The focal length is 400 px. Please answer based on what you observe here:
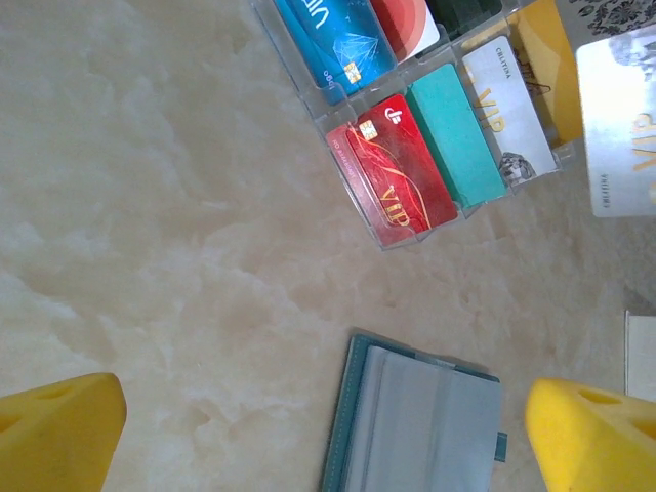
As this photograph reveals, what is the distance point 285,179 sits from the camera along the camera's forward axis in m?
0.24

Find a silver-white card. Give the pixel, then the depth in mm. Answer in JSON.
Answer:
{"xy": [620, 123], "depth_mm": 184}

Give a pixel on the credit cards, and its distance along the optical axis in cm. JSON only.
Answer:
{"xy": [400, 174], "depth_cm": 25.5}

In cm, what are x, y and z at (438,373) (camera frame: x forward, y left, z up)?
(29.0, -8.4, -8.9)

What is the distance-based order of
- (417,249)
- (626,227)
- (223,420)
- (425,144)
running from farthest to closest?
(626,227) → (417,249) → (425,144) → (223,420)

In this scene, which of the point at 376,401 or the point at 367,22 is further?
the point at 376,401

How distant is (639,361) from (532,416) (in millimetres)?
554

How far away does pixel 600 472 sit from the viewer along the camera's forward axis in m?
0.07

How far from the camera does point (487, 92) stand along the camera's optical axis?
23.9 centimetres

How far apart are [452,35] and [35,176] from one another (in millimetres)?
230

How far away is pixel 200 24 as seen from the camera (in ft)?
0.73

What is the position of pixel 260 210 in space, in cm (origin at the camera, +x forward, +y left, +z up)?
(23.2, 3.5, 2.2)

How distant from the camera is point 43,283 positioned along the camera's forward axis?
0.17 meters

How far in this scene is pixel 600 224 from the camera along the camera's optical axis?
51.7 centimetres

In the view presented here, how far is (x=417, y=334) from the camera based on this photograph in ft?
0.97

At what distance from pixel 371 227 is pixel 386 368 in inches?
3.71

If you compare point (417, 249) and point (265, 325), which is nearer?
point (265, 325)

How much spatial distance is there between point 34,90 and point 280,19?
148mm

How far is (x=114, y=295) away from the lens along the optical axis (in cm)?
18.3
